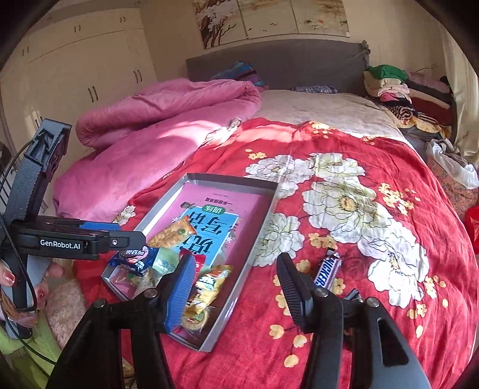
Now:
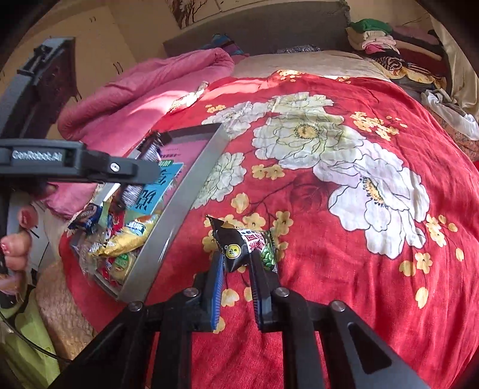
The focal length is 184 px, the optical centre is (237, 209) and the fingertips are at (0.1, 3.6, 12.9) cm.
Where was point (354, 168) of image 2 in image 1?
[385, 245]
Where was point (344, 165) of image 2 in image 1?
[378, 243]
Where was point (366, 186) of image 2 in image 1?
[391, 260]
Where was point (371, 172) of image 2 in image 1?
[395, 248]
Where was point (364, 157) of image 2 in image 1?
[391, 235]
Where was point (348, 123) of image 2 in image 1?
[379, 199]
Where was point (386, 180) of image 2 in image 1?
[404, 254]
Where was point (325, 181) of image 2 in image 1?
[366, 256]
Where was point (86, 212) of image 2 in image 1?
[134, 251]
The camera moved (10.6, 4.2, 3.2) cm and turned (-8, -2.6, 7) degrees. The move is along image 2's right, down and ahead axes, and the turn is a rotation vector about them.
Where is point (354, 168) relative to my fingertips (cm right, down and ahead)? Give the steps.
Match in image 1: (385, 245)
Lens distortion: too large to triangulate
Depth by eye ~ 16.6 cm
Right of the camera ~ 12.7 cm
Down from the camera ~ -4.5 cm
From the fingertips = (right, down, depth) - fingertips = (12.7, -4.5, 16.6) - (0.1, 3.6, 12.9) = (12.6, -8.1, 3.7) cm
Between the fingers? no
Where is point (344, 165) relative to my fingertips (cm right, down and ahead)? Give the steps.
Match in image 1: (378, 243)
Lens distortion: too large to triangulate
Depth by eye ~ 17.2 cm
Right of the camera ~ 11.6 cm
Down from the camera ~ -4.7 cm
From the fingertips = (right, down, depth) - fingertips = (11.6, -4.7, 17.2) - (0.1, 3.6, 12.9) = (11.5, -8.3, 4.3) cm
Between the fingers? no
